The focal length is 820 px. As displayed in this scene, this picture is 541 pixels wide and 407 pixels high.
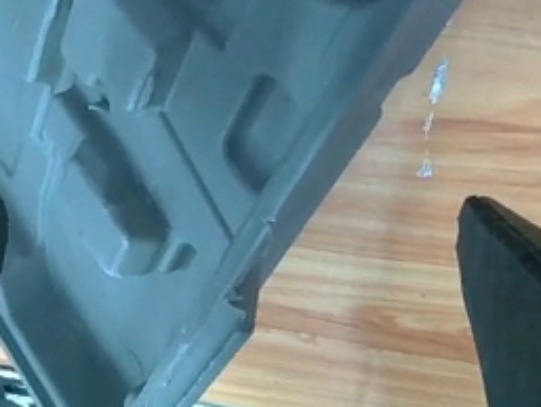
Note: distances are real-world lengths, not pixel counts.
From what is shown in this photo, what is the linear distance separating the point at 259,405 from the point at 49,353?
0.137 metres

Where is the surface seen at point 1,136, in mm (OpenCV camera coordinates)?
(-77, -19, 231)

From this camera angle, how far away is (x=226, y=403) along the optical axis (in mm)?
350

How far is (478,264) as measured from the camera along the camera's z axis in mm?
140

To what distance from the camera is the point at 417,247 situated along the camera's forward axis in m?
0.266

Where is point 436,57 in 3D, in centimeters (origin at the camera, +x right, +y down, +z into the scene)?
(4.4, -3.8, 21.4)

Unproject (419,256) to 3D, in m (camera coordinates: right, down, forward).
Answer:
(0.048, 0.016, 0.269)

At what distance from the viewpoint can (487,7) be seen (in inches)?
7.91

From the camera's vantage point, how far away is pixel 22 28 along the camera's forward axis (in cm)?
20.2

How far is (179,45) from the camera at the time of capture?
0.158 metres

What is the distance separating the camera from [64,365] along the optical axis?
227 mm

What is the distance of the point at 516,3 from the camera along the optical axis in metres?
0.199

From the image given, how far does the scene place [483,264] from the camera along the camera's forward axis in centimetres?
13.7
